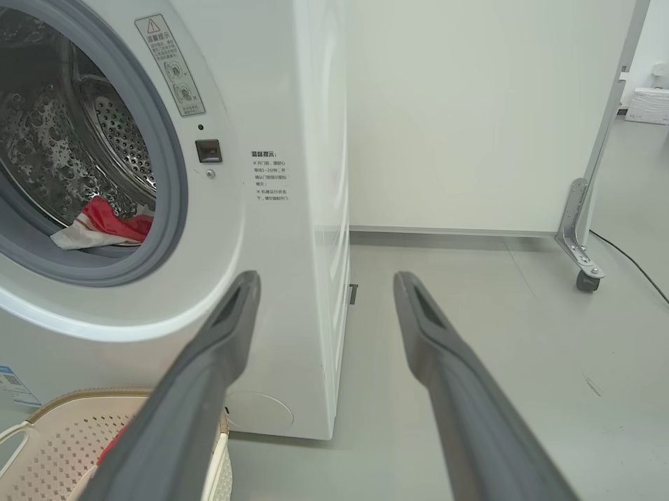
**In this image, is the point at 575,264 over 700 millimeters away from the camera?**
yes

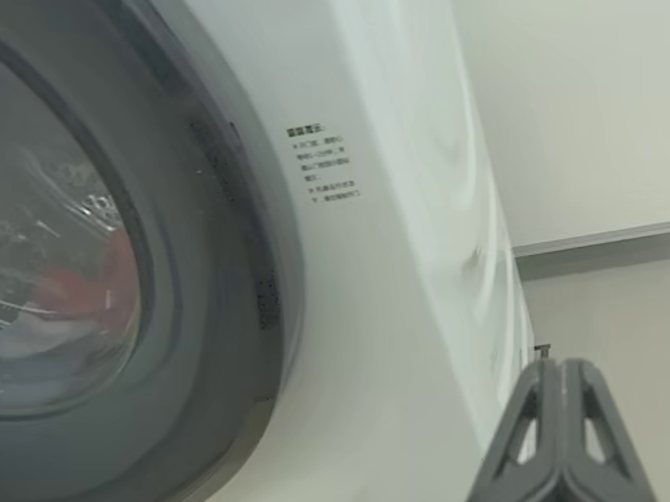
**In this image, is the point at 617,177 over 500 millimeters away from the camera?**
yes

